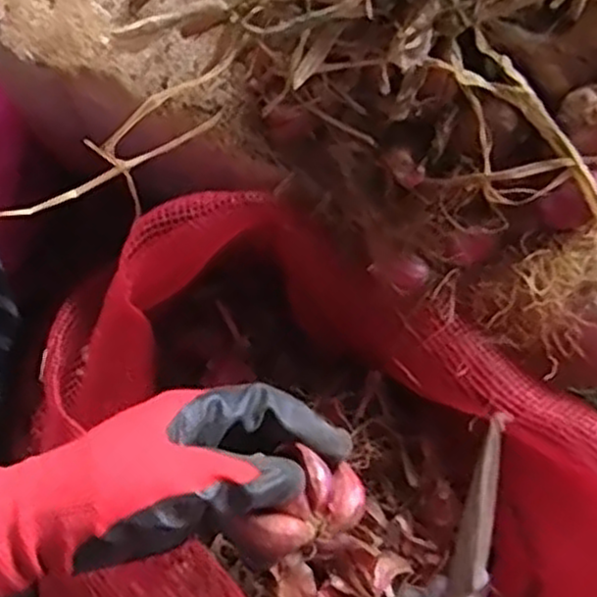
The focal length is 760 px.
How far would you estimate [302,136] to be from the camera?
397 mm

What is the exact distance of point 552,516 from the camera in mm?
487

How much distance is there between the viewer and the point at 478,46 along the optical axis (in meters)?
0.328

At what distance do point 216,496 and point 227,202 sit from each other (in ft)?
0.515

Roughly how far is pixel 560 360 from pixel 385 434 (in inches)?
5.05

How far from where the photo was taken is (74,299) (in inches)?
18.87

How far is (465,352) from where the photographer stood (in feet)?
1.385

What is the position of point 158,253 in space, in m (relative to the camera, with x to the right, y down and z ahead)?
(-0.077, -0.024, 0.406)

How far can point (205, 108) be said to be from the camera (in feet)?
1.347

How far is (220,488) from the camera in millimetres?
312

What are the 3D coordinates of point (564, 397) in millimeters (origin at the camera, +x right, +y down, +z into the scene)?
(144, 55, 434)

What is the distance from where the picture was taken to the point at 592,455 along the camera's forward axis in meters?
0.419

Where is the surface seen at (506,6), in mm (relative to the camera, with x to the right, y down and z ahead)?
(84, -120, 325)

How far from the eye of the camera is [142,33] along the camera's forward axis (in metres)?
0.329
